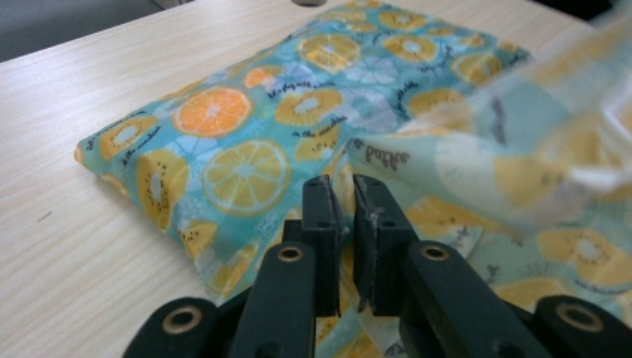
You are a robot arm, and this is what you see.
**Question:** pixel (283, 46) further than 53 cm from cam
Answer yes or no.
**Answer:** No.

**Question:** pixel (428, 48) further than 10 cm from cam
Answer yes or no.
**Answer:** Yes.

**Question:** pixel (167, 205) further than 8 cm from cam
Answer yes or no.
**Answer:** Yes.

